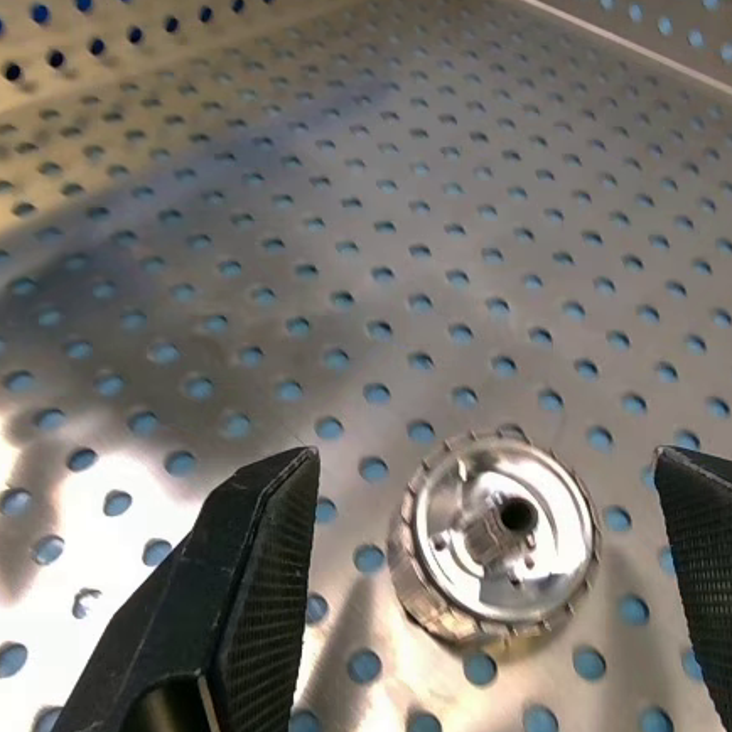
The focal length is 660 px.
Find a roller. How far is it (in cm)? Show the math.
Location: (496, 535)
Endpoints: (473, 436), (509, 640)
Apparent span = sqrt((509 - 473)^2 + (640 - 436)^2) = 207 px
Physical span ≈ 3.5 cm
Depth = focal length * physical span / apparent span = 660 * 3.5 / 207 = 11.2 cm
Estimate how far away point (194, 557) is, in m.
0.070
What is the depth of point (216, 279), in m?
0.181
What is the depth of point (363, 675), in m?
0.121
